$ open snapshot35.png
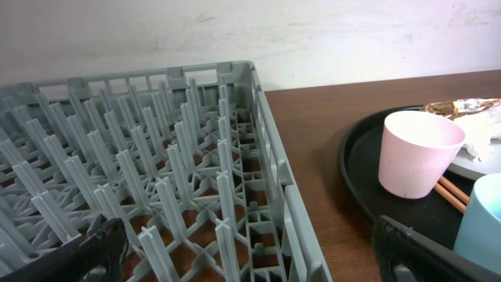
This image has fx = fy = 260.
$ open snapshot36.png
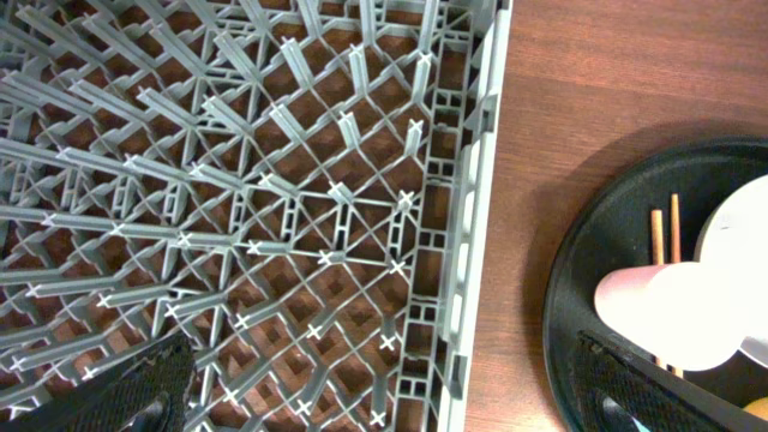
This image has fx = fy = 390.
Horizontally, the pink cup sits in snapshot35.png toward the right.
